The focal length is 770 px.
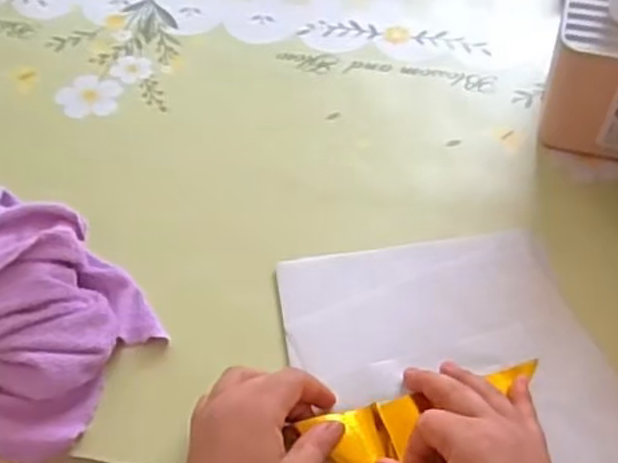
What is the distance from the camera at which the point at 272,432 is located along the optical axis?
429 mm

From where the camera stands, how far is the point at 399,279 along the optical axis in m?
0.566

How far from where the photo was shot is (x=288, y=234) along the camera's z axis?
599 mm

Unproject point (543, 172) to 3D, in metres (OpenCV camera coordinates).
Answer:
(0.192, -0.046, 0.629)

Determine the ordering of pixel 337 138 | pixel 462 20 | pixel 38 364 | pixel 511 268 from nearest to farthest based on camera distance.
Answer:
pixel 38 364
pixel 511 268
pixel 337 138
pixel 462 20

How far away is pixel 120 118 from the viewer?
2.280 ft

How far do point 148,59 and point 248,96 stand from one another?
10.7 cm

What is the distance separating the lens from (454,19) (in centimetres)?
75.0

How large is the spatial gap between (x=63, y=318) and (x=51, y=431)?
75 mm

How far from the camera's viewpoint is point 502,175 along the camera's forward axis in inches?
24.69

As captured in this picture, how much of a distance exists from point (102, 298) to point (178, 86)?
0.248 m

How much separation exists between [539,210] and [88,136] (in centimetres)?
38.5

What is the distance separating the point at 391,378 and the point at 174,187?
25.3 cm

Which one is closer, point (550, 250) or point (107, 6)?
point (550, 250)

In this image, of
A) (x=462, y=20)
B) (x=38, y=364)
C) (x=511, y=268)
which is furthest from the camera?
(x=462, y=20)

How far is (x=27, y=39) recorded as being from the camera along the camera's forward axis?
0.765 m

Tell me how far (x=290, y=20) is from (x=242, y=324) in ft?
1.127

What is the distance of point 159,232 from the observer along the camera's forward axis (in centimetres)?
61.2

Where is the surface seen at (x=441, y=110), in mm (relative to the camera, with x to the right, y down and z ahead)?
(116, -103, 680)

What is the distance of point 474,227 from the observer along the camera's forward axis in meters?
0.593

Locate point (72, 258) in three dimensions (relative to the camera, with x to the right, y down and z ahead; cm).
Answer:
(-16.3, 2.0, 54.2)

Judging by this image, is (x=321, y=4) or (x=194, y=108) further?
(x=321, y=4)

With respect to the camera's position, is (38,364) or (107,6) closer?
(38,364)
